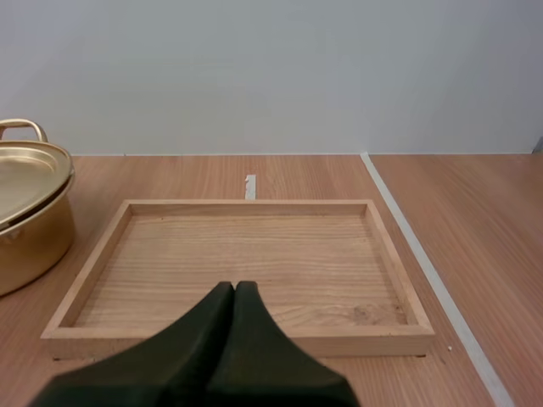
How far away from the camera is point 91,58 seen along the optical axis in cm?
39.3

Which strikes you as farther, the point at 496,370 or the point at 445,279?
the point at 445,279

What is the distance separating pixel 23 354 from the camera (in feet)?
0.751

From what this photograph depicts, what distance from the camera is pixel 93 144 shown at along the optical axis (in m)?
0.466

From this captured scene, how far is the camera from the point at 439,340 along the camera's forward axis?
0.786 feet

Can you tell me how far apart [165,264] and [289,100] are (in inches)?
10.47

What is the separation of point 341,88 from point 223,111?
6.21 inches

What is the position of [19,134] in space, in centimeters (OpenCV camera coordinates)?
(-35.4, -10.1, 45.3)

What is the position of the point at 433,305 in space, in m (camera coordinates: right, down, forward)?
(0.130, 0.080, 0.265)

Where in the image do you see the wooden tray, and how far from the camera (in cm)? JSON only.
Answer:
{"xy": [247, 205], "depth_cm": 34.0}

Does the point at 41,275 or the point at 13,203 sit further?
the point at 41,275

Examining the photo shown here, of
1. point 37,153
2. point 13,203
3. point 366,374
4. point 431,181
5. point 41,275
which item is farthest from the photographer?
point 431,181

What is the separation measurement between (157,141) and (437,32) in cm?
38.4

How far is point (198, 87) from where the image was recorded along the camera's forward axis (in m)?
0.419

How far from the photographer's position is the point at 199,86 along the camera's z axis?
417 mm

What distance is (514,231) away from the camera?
34.5 centimetres

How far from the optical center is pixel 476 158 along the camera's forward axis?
1.583 feet

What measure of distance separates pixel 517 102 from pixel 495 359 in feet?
1.232
